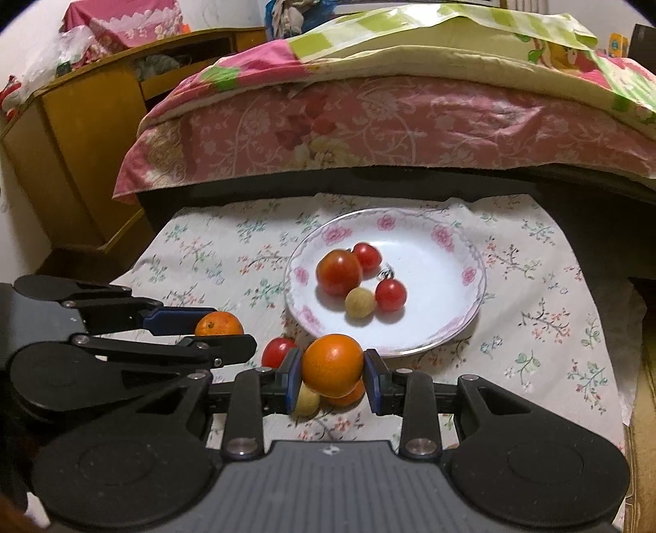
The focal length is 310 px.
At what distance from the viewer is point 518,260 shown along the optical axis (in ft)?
0.959

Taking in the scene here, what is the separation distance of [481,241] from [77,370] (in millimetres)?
363

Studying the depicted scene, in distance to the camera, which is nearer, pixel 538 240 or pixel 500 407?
pixel 500 407

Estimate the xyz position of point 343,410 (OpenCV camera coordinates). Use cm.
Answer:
(0.9, 9.6, 21.8)

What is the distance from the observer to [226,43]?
103.5 cm

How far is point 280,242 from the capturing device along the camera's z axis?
14.75 inches

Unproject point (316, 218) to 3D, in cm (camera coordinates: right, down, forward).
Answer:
(-2.0, -8.3, 38.2)

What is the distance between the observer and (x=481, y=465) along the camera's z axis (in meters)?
0.047

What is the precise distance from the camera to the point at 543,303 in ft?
0.824

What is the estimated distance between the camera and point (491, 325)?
0.245 metres

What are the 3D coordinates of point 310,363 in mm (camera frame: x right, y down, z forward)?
(-10, 35, 133)

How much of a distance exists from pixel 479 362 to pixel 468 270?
0.287ft

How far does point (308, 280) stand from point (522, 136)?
0.311 meters

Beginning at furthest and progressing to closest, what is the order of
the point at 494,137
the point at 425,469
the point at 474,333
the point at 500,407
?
the point at 494,137, the point at 474,333, the point at 500,407, the point at 425,469

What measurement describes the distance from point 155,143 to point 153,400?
484mm

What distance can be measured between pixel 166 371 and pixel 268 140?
0.352 m

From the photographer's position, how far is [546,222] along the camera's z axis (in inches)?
12.60

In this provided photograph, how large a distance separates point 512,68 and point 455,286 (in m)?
0.286

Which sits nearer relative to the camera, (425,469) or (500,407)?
(425,469)

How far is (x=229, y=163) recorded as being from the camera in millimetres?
405

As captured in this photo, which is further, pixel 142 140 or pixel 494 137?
pixel 142 140

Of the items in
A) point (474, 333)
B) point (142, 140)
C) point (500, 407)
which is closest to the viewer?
point (500, 407)

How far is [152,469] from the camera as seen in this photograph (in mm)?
42
